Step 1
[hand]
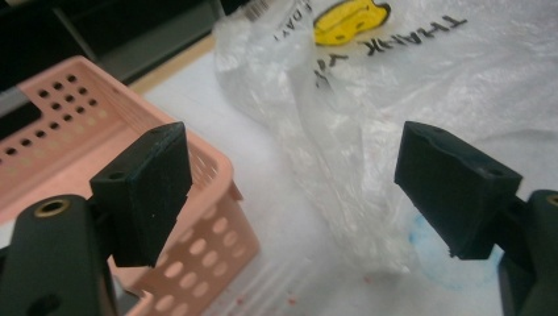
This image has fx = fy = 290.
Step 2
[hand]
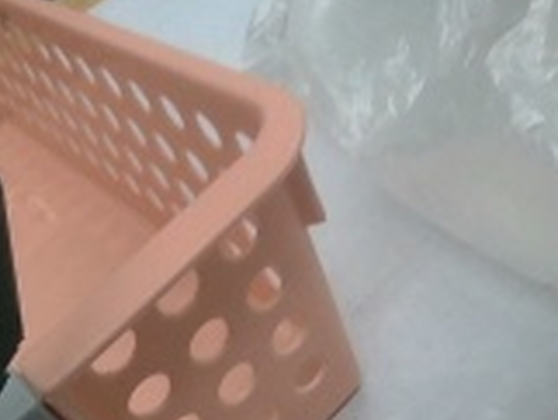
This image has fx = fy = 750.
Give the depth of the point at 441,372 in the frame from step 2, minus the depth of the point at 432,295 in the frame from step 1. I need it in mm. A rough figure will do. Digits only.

31

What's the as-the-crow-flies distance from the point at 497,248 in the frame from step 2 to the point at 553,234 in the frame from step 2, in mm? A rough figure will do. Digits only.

14

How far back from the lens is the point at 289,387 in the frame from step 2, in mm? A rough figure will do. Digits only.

162

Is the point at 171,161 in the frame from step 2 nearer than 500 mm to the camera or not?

yep

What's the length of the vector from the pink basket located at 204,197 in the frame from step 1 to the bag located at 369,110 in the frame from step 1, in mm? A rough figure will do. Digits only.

184

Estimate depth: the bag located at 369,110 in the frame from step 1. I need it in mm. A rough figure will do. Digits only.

258

